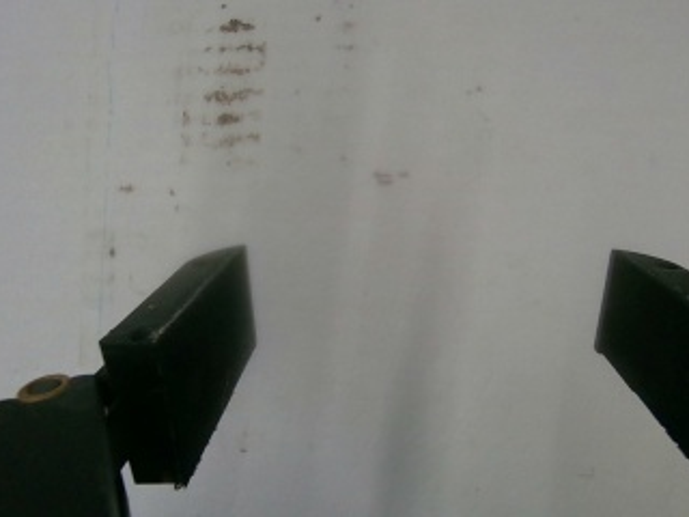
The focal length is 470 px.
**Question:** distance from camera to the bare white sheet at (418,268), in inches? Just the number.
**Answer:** 8.5

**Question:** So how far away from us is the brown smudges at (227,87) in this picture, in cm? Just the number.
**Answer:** 23.0

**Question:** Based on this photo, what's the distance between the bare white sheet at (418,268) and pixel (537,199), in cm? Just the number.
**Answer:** 6.3

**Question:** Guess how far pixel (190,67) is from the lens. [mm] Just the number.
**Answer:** 233

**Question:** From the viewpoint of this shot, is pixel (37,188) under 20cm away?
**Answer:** No.

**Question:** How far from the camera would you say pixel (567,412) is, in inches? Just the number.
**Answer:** 8.1

